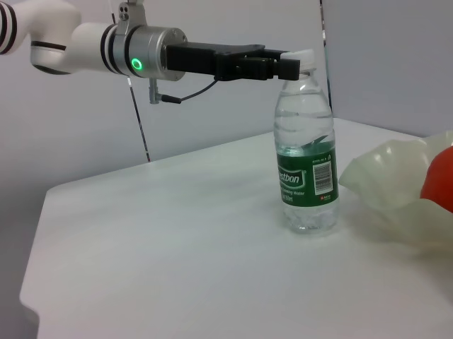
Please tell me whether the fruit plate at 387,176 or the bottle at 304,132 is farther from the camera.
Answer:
The fruit plate
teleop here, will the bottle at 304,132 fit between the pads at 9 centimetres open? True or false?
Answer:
True
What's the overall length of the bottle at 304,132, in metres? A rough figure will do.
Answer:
0.18 metres
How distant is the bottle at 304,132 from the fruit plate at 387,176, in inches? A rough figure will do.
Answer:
6 inches
